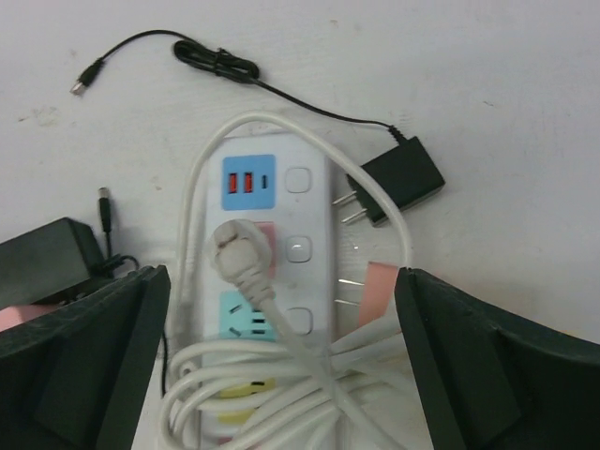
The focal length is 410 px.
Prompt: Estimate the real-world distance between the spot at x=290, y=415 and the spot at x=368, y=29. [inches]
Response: 10.0

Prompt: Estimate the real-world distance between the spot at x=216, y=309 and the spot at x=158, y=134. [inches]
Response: 5.6

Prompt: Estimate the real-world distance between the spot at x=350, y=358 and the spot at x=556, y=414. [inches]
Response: 5.2

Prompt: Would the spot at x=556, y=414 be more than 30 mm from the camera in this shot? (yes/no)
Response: Yes

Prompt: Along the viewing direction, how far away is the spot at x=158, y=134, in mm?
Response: 301

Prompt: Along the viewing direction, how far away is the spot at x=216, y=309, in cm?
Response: 24.7

